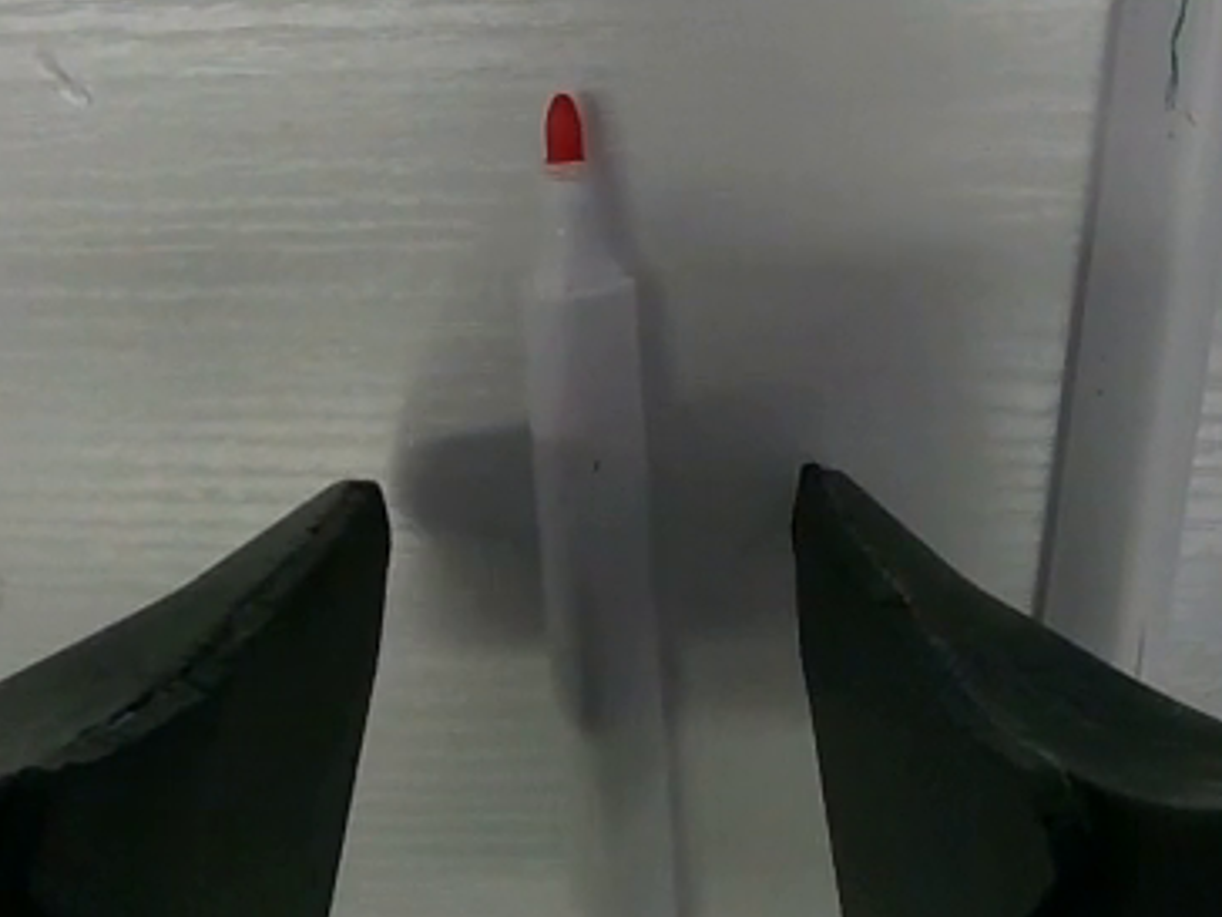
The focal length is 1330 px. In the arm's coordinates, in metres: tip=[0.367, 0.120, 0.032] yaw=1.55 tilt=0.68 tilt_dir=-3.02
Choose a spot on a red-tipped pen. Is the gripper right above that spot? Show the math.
Red-tipped pen: pixel (599, 532)
Where the gripper would land: (589, 503)
Offset right in the picture ≈ 0.001 m
Offset up in the picture ≈ -0.003 m
Picture right, in the arm's axes = (cos(yaw), sin(yaw)) = (cos(1.55), sin(1.55)) = (0.021, 1.000)
Picture up, in the arm's axes = (-sin(yaw), cos(yaw)) = (-1.000, 0.021)
Move = offset right * picture right + offset up * picture up = 0.001 * (0.021, 1.000) + (-0.003) * (-1.000, 0.021) = (0.003, 0.001) m
Target = tip + move = (0.367, 0.120) + (0.003, 0.001) = (0.370, 0.121) m
Length of the move = sqrt(0.003^2 + 0.001^2) = 0.003 m
Lined up (within 0.02 m)? 0.003 < 0.02, so yes
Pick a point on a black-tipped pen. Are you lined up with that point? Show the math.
Black-tipped pen: pixel (1163, 193)
Where the gripper would land: (589, 503)
Offset right in the picture ≈ 0.060 m
Offset up in the picture ≈ 0.035 m
Picture right, in the arm's axes = (cos(yaw), sin(yaw)) = (cos(1.55), sin(1.55)) = (0.021, 1.000)
Picture up, in the arm's axes = (-sin(yaw), cos(yaw)) = (-1.000, 0.021)
Move = offset right * picture right + offset up * picture up = 0.060 * (0.021, 1.000) + 0.035 * (-1.000, 0.021) = (-0.034, 0.061) m
Target = tip + move = (0.367, 0.120) + (-0.034, 0.061) = (0.333, 0.181) m
Length of the move = sqrt((-0.034)^2 + 0.061^2) = 0.070 m
Lined up (within 0.02 m)? 0.070 >= 0.02, so no
